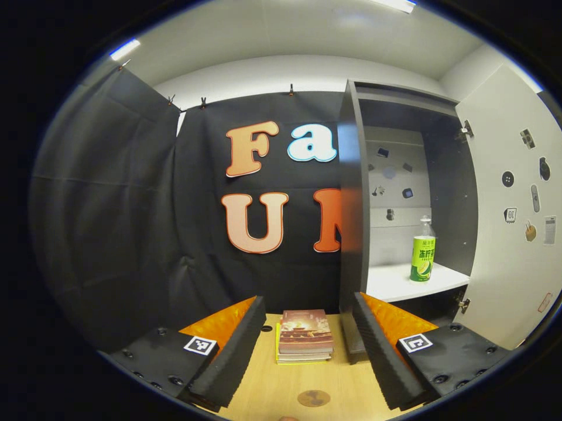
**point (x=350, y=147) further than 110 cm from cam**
no

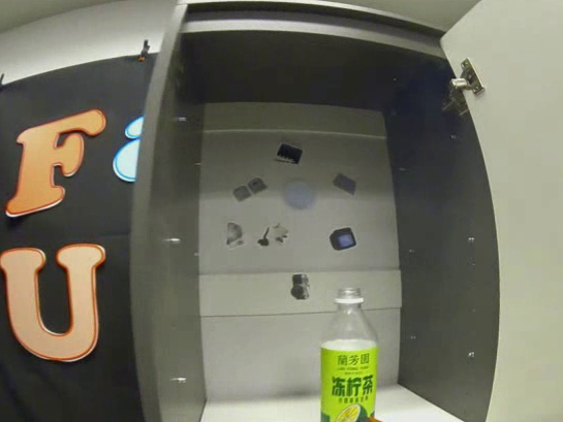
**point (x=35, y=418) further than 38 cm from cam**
yes

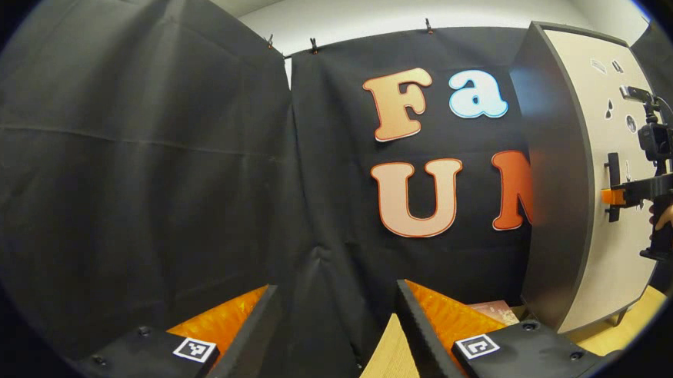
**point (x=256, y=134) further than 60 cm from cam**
yes

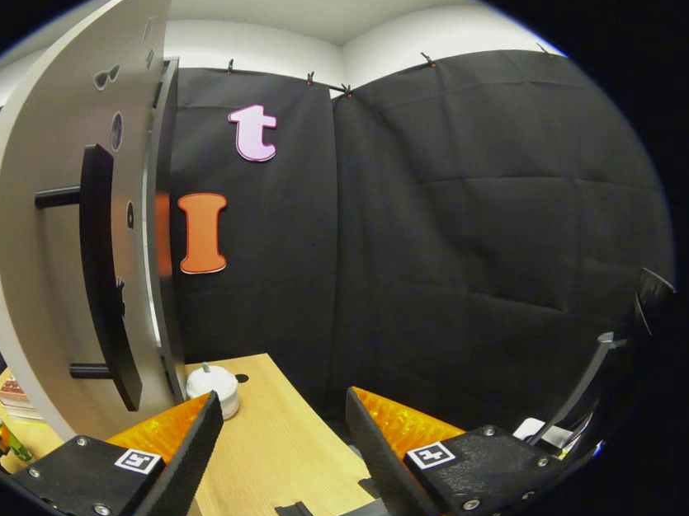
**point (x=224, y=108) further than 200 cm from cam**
no

